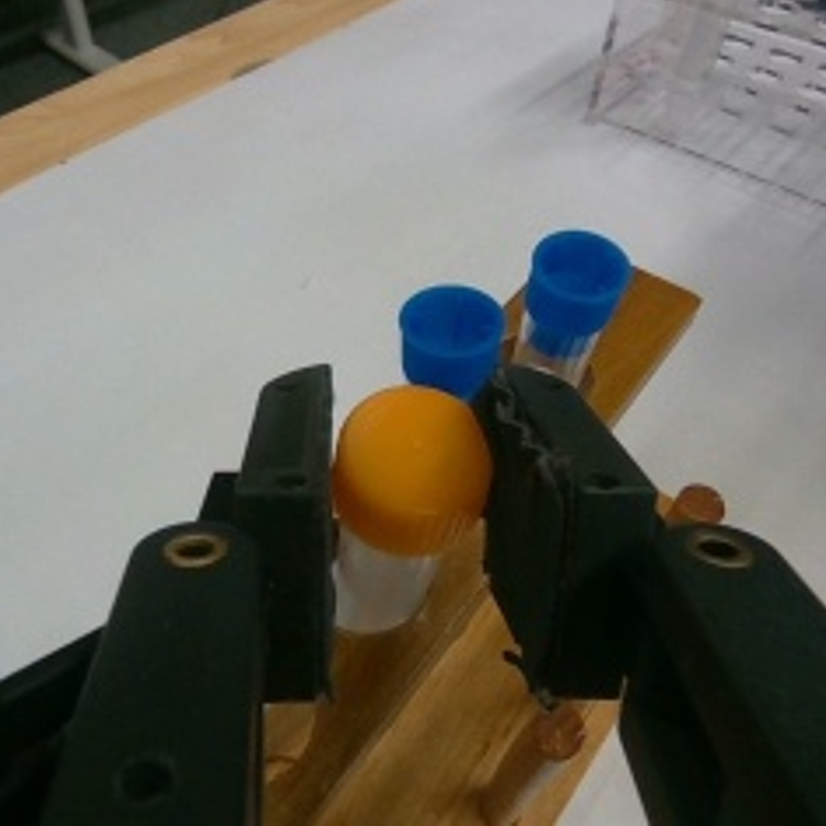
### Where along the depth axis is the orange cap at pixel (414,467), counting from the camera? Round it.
3 in

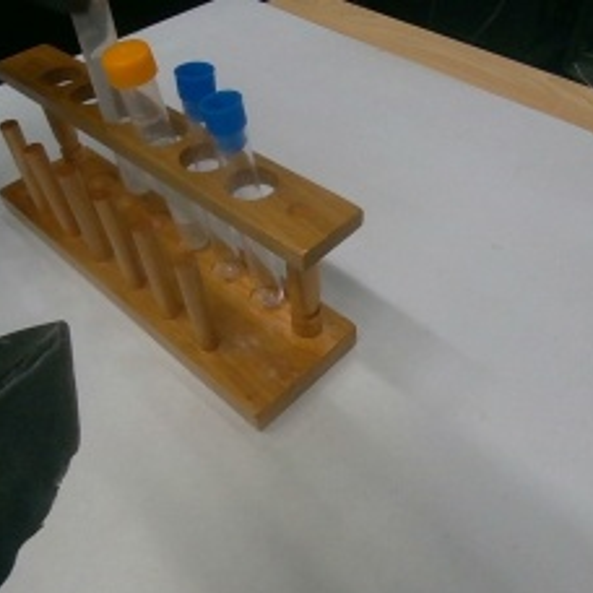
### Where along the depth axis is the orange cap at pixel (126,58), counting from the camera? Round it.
9 in

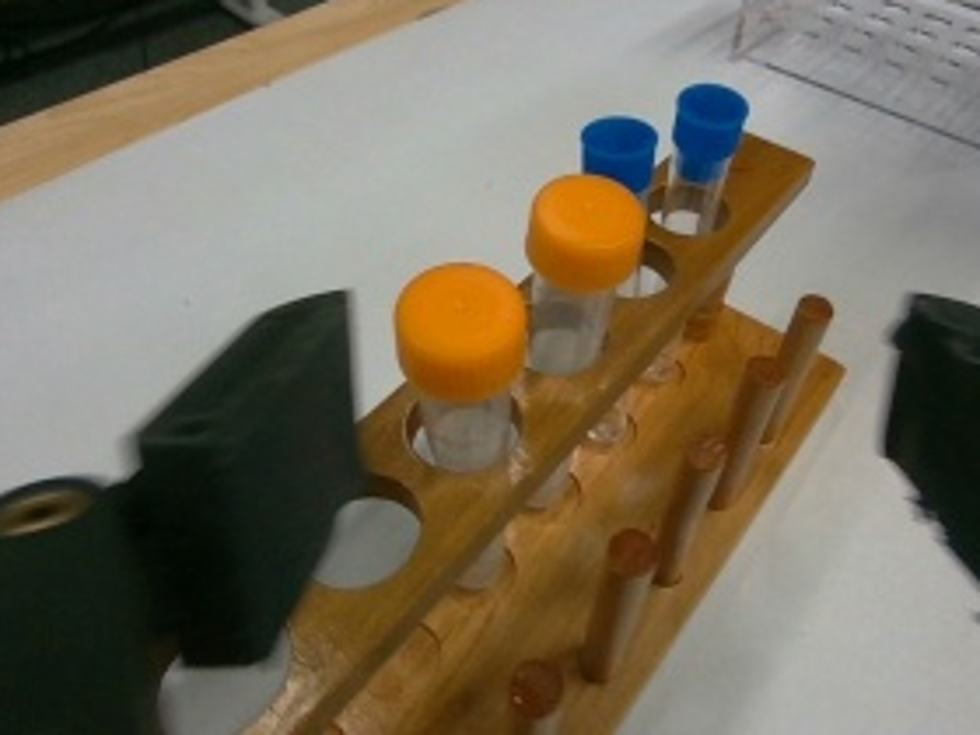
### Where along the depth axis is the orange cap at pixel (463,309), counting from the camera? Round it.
5 in

